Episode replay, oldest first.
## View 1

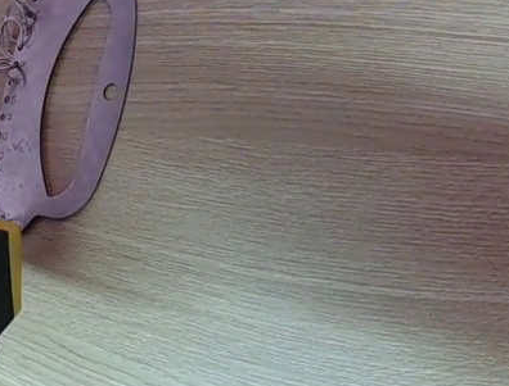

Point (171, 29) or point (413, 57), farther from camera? Point (171, 29)
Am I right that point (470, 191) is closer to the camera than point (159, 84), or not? Yes
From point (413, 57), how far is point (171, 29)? 107mm
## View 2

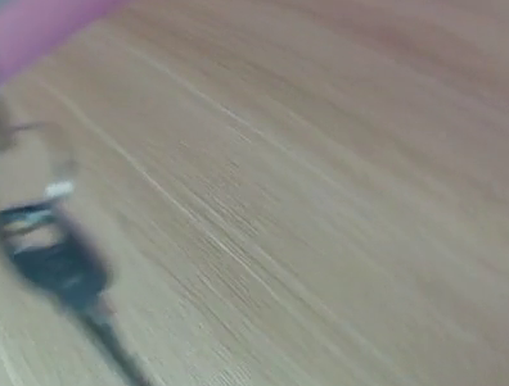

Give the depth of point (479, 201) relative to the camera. 336mm
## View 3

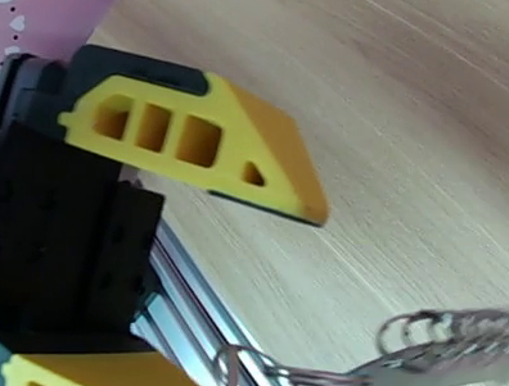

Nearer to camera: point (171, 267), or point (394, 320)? Point (394, 320)
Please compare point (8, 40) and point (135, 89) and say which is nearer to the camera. Point (135, 89)
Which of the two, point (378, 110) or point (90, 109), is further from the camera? Point (378, 110)
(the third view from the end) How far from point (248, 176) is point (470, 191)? 83mm
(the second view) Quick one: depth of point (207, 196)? 404mm
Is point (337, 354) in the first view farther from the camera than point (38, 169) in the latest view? Yes
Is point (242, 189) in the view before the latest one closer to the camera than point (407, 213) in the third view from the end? No
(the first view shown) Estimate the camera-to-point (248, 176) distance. 207mm
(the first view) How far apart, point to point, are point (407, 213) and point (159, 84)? 119mm
